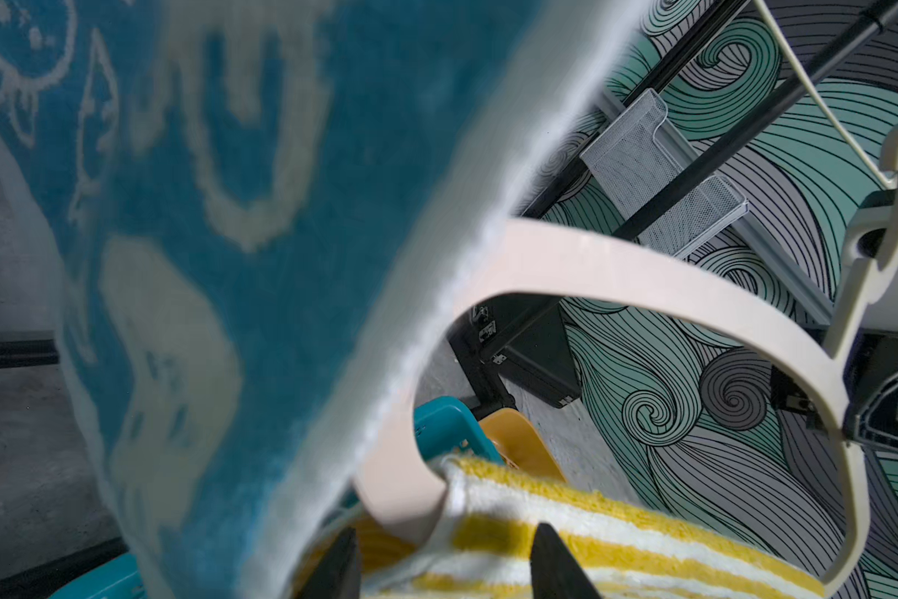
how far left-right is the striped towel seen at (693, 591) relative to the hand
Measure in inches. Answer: right 4.5 in
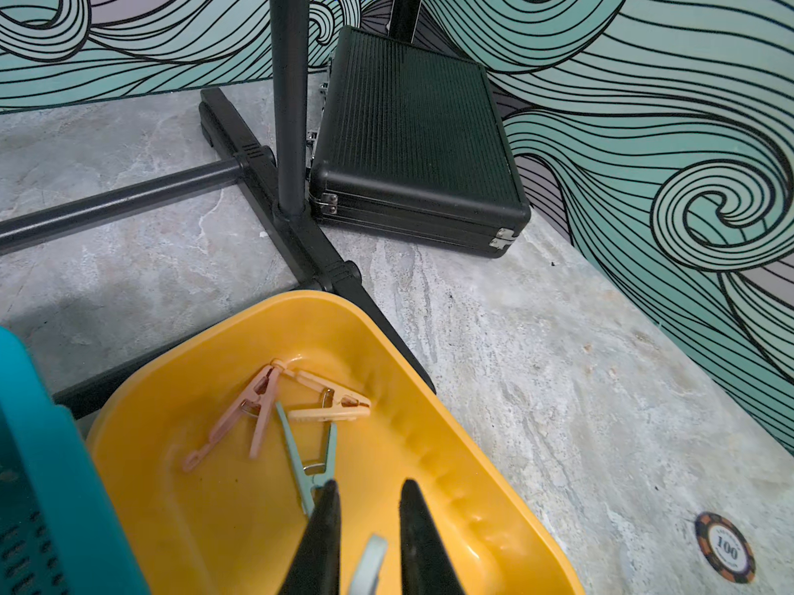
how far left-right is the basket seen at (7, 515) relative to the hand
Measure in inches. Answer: left 7.9 in
